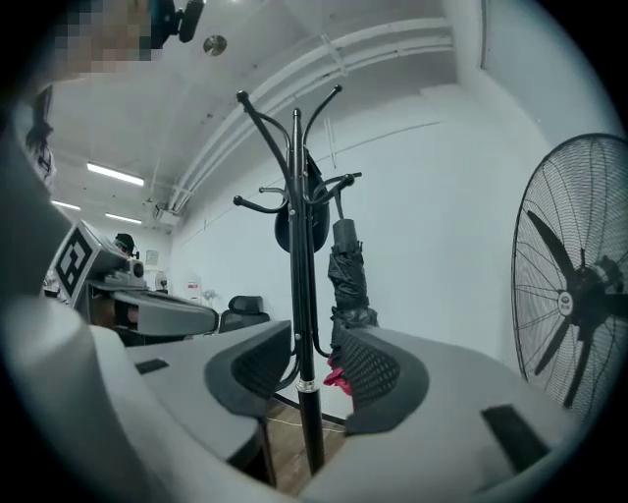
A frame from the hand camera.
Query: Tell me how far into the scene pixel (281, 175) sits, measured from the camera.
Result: 1.36 m
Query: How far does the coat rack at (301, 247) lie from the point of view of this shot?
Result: 0.30 m
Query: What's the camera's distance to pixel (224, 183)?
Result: 2.01 m
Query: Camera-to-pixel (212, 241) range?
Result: 1.93 m
